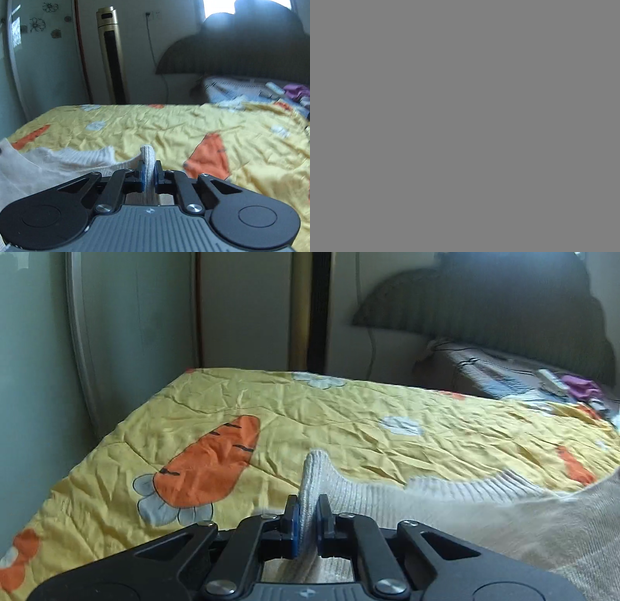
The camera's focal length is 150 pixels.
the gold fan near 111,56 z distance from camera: 85.8 cm
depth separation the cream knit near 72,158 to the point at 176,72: 94.2 cm
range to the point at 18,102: 72.8 cm
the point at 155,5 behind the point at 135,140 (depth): 64.1 cm
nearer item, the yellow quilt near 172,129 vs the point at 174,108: the yellow quilt near 172,129
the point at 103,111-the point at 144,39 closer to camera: the point at 103,111
